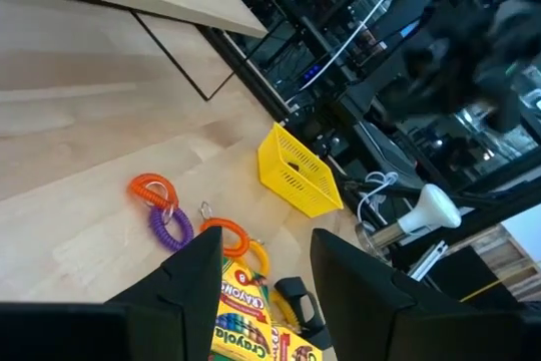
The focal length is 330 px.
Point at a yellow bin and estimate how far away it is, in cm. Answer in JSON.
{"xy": [295, 173], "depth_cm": 49.4}
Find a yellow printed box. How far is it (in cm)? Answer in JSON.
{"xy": [243, 320], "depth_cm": 28.5}
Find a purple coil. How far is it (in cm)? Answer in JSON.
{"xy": [169, 242], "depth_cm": 30.3}
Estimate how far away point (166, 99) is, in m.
0.47
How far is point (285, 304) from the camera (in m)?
0.36
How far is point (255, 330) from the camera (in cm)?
28.5
